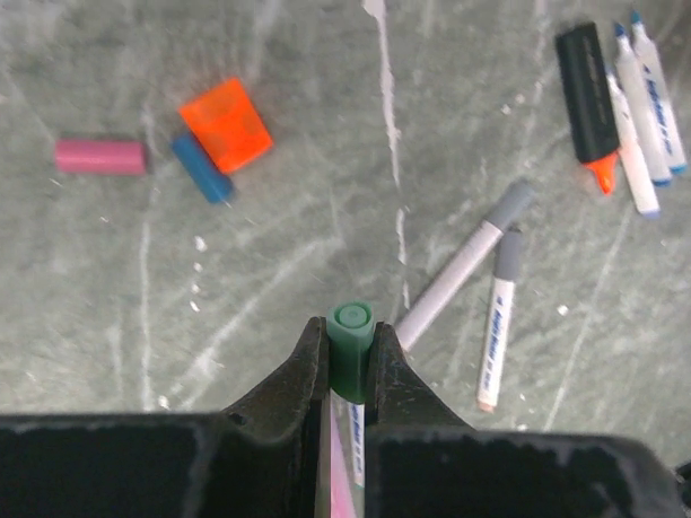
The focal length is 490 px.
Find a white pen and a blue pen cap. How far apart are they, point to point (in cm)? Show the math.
White pen: at (512, 243), depth ≈ 28.5 cm
Blue pen cap: at (212, 181), depth ≈ 20.5 cm
Difference across the image ≈ 14.9 cm
Depth difference = 28.5 - 20.5 = 8.0 cm
Distance = sqrt(difference across the image^2 + depth difference^2) = sqrt(14.9^2 + 8.0^2) = 16.9 cm
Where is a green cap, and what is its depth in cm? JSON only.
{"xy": [351, 316], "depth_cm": 12.6}
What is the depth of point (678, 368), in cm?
41.9
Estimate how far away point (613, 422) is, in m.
0.404
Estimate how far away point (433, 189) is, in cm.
26.1
